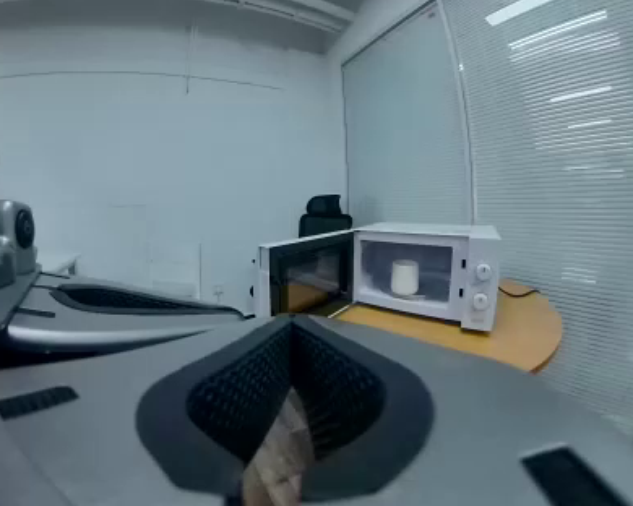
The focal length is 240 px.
> I need to know which is nearer the camera, the spot at [437, 57] or the spot at [370, 115].
spot at [437, 57]
> Which of these two is further from the camera: the spot at [101, 203], the spot at [486, 159]?
spot at [101, 203]
> Of the spot at [466, 17] and the spot at [103, 242], which one is farther from the camera?
spot at [103, 242]
> For this image, determine the depth of the spot at [122, 128]. Give it in metres. A rough figure will do. Digits only.
1.5
> What's the spatial distance between the spot at [370, 115] and the spot at [122, 128]? Give it in metres. A rough figure will do. Digits only.
2.1
> What's the 3D distance the spot at [103, 242] to the spot at [101, 203]? Give it in metres. A rough figure will do. Digits only.
0.3
> So how far is the spot at [466, 17] from the spot at [486, 159]? Give it in metres. A rough figure will do. Digits only.
0.9
